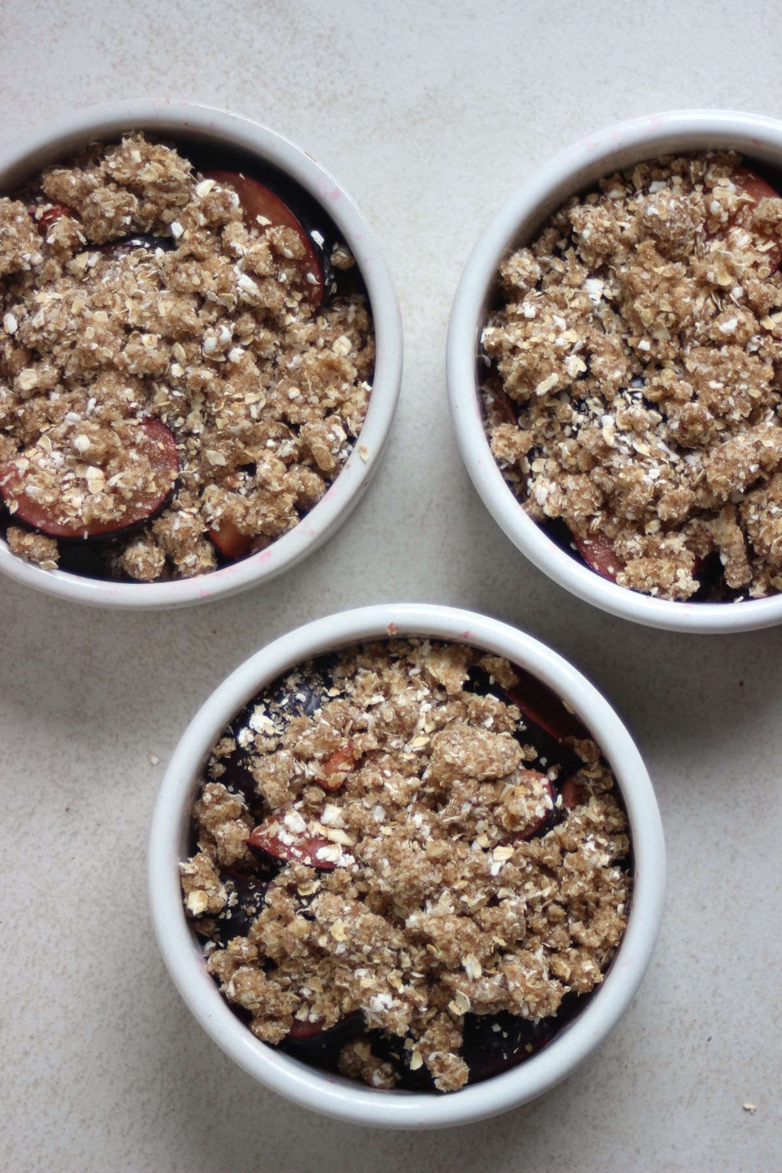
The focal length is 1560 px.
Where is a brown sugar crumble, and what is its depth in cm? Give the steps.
Position in the image: (402, 861)
Opposite edges: (205, 780), (613, 949)
Apparent size = √((613 - 205)² + (949 - 780)²) = 442 px
True size ≈ 10.0 cm
Distance from the camera = focal length × true size / apparent size = 1560 × 10.0 / 442 = 35.3 cm
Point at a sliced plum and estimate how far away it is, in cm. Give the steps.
Position in the image: (280, 217)
Opposite edges: (232, 171), (325, 284)
Apparent size = √((325 - 232)² + (284 - 171)²) = 146 px
True size ≈ 3.5 cm
Distance from the camera = focal length × true size / apparent size = 1560 × 3.5 / 146 = 37.4 cm
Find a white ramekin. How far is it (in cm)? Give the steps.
Position in the image: (327, 1083)
Opposite edges: (345, 611), (457, 1121)
Apparent size = √((457 - 345)² + (1121 - 611)²) = 522 px
True size ≈ 11.9 cm
Distance from the camera = focal length × true size / apparent size = 1560 × 11.9 / 522 = 35.6 cm
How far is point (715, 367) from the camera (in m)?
0.353
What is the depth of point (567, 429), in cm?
36.2
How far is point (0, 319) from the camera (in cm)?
36.9
